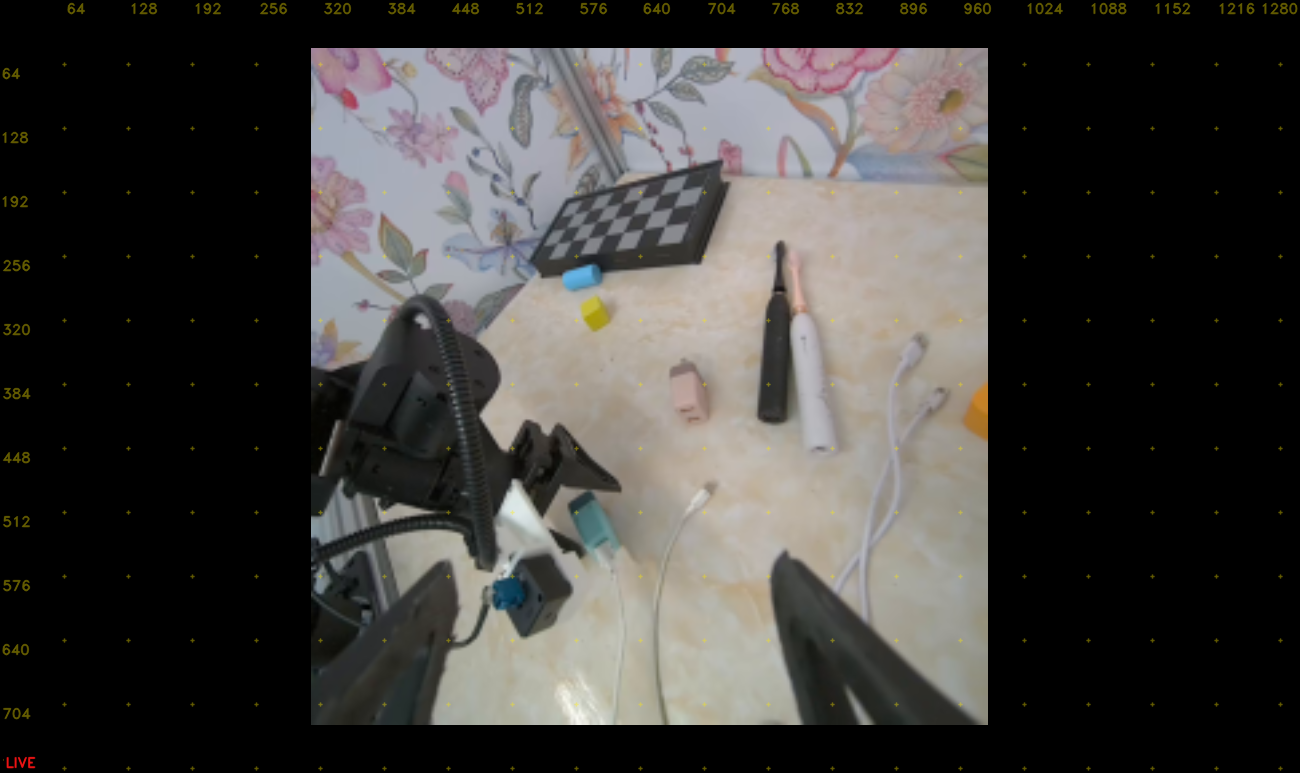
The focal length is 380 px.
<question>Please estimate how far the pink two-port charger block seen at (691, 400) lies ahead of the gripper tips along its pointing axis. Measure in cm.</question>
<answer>24.7cm</answer>
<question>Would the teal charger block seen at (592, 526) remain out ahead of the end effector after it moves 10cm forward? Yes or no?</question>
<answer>yes</answer>
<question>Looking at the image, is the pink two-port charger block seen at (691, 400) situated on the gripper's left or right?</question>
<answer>right</answer>
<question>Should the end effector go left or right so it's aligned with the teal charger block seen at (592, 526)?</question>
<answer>left</answer>
